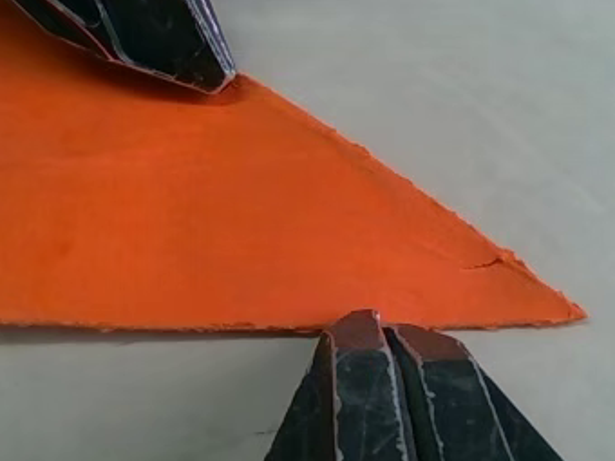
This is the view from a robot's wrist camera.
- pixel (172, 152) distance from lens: 11.9 cm
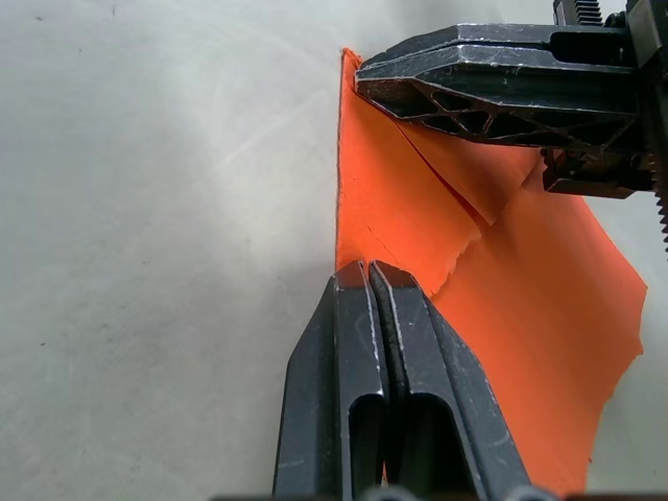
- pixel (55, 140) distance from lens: 8.1 cm
